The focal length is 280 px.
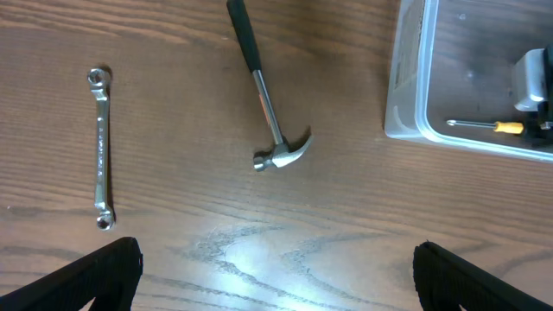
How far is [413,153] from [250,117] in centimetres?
17.8

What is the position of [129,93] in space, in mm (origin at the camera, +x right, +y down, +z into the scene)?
(-158, -66, 296)

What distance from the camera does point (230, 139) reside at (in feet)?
0.97

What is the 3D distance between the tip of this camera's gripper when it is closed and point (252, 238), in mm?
206

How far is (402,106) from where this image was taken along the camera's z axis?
239mm

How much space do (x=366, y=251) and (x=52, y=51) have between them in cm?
39.6

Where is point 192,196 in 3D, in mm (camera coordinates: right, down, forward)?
(-90, 43, 293)

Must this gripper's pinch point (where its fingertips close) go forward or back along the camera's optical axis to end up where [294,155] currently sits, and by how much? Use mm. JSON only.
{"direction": "forward", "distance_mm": 189}

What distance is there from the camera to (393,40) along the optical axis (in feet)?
0.99

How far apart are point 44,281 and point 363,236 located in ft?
0.91

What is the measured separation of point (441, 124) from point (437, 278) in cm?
26.1

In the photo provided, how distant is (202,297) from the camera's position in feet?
0.95

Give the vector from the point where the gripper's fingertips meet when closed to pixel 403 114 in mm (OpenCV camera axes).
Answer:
(107, -69, 143)

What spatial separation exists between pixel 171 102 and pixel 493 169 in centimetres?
35.3

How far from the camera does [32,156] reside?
0.29 m

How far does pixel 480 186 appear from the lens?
0.979ft

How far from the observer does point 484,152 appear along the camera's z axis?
0.30m

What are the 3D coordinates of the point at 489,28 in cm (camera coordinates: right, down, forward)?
(23.0, -13.8, 30.3)

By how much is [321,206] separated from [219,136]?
0.13 meters

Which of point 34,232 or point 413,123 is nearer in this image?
point 413,123

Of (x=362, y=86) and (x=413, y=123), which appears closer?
(x=413, y=123)

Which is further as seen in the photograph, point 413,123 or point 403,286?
point 403,286

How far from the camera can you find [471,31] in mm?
302

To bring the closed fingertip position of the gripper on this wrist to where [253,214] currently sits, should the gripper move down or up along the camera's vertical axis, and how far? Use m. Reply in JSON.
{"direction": "down", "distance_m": 0.028}

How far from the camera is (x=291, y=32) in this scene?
30.1 cm
